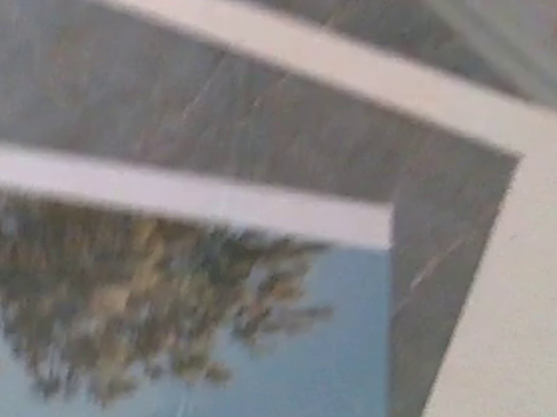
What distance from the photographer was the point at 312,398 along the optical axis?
199 mm

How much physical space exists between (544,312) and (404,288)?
37 mm

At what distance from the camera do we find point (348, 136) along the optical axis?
25.7 cm

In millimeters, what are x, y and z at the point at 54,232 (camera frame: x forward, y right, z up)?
(221, -65, -7)

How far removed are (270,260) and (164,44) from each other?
0.10m

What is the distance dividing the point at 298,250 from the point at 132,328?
52mm

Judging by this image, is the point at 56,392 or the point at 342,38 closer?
the point at 56,392

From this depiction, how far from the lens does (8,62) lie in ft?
0.86

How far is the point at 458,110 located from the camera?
26.9 cm

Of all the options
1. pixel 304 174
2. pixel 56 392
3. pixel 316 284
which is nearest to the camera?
pixel 56 392

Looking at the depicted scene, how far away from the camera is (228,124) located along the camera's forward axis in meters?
0.26

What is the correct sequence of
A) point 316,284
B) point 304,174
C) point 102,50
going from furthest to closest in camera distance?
point 102,50 > point 304,174 > point 316,284

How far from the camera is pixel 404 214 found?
0.24 m

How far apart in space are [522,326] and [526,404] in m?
0.02

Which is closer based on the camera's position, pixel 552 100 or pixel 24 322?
pixel 24 322

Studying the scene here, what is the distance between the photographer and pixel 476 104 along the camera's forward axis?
27.2 centimetres

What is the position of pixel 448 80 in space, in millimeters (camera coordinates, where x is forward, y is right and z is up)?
(278, 57, 44)

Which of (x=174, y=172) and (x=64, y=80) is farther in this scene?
(x=64, y=80)

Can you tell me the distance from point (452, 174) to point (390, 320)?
2.29 inches

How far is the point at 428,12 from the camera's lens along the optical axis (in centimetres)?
30.0

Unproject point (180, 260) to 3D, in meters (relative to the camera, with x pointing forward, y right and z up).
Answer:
(0.220, -0.028, -0.015)

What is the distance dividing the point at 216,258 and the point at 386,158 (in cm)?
6.6

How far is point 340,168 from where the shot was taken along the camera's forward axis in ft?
0.81
